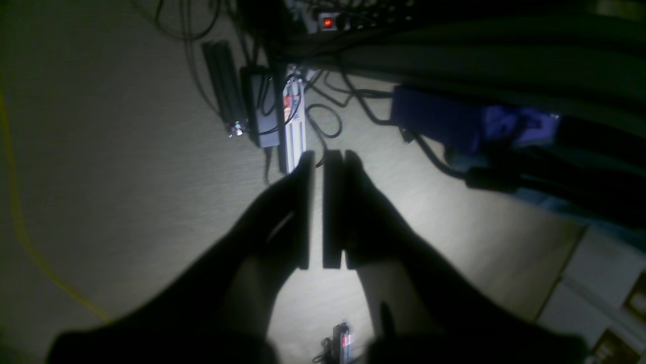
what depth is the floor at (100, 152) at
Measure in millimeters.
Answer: ~698 millimeters
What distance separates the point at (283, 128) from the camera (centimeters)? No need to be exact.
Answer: ~78 centimeters
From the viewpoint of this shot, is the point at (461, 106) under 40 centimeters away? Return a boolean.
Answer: True
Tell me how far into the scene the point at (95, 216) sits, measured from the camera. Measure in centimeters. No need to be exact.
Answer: ~75 centimeters
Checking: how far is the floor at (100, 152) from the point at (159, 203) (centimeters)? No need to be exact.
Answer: ~19 centimeters
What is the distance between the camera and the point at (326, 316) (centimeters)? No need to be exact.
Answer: ~125 centimeters
